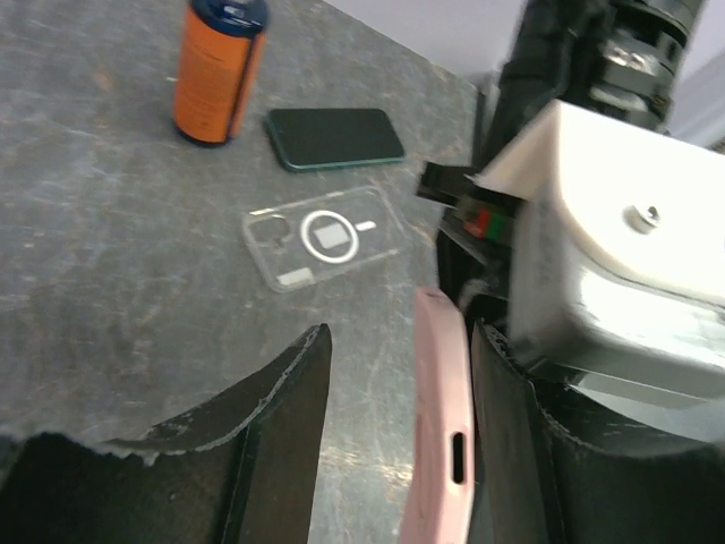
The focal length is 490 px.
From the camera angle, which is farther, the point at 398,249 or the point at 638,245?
the point at 398,249

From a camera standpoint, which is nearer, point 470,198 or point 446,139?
point 470,198

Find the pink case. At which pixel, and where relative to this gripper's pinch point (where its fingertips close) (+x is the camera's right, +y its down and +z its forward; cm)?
(442, 374), offset (1.6, 1.7, 2.2)

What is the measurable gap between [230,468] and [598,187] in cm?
7.1

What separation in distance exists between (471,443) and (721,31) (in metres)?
0.685

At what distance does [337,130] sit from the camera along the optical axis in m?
0.516

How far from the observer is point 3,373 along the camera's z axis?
0.324 metres

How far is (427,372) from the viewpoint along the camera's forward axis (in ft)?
0.593

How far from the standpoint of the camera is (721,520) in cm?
3.5

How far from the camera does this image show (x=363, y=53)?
1.978 feet

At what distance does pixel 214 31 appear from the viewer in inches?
13.75

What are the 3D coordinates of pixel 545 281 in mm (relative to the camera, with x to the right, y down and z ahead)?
(32, 2, 83)

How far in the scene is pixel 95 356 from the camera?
13.68 inches

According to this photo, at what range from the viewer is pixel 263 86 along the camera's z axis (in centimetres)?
51.4

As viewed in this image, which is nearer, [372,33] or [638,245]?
[638,245]

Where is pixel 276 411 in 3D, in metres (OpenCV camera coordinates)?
(-0.014, 0.024, 0.084)

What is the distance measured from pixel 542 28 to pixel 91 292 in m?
0.340

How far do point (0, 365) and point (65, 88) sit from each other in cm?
23.4
